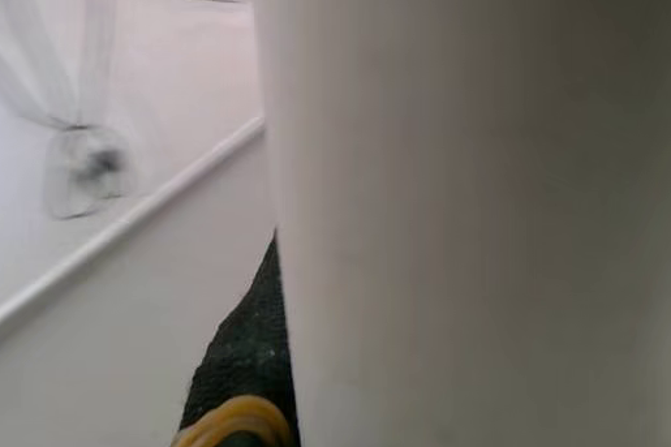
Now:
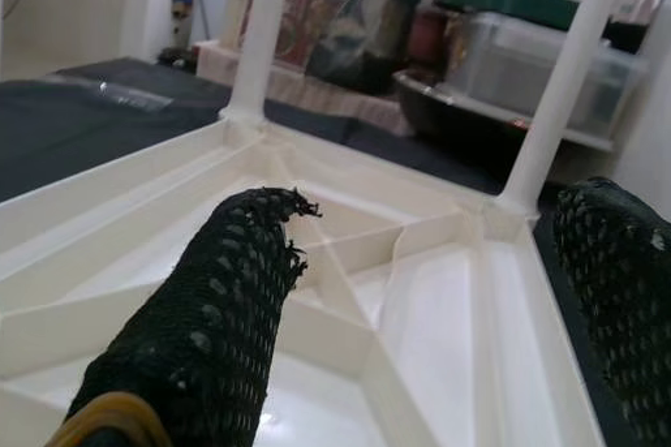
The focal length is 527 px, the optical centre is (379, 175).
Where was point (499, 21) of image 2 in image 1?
out of view
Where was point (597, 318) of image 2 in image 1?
on the gripper
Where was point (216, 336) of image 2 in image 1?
on the gripper
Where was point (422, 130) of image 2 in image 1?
out of view
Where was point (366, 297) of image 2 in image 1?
out of view
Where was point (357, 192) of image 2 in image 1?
out of view
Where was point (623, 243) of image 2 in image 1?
on the gripper
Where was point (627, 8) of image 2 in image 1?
out of view
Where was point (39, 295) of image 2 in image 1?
out of view
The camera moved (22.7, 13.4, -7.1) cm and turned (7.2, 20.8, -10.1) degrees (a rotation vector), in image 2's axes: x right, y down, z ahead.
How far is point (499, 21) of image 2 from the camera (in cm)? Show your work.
Match in image 1: out of view, so can't triangulate
Depth ≈ 79.0 cm
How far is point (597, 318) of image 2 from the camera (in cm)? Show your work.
Match in image 1: it moves with the camera, so can't triangulate
Depth ≈ 8.8 cm
